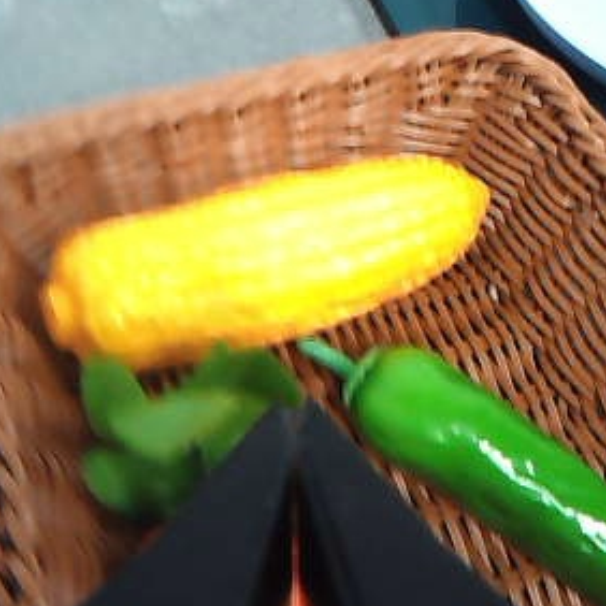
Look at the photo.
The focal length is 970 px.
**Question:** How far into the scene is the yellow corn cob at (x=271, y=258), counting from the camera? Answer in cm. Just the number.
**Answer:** 26.3

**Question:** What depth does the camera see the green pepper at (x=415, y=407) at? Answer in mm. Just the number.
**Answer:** 256

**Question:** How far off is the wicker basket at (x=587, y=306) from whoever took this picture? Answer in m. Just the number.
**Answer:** 0.290

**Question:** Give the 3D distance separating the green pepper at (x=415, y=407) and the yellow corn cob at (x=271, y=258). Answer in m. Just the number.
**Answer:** 0.054

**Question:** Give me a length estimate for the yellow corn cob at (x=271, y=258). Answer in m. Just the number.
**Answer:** 0.135

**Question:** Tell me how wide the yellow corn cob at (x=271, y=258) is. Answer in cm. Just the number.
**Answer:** 4.5

